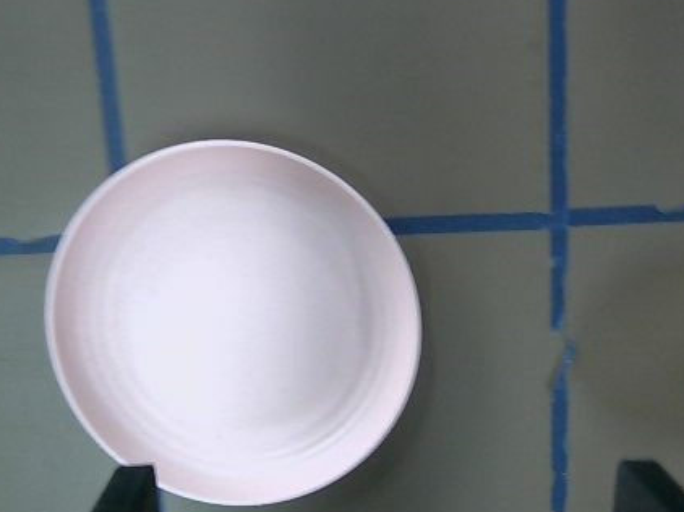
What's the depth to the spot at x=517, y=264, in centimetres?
The camera is 42.4 centimetres from the spot at x=517, y=264.
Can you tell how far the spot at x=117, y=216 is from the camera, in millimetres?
Looks like 399 millimetres.
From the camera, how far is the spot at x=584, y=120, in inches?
Approximately 16.4 inches.
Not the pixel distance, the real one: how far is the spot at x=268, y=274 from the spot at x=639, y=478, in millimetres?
My estimate is 300 millimetres.
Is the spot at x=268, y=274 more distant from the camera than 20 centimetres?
Yep
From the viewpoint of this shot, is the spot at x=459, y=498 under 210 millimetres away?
Nope
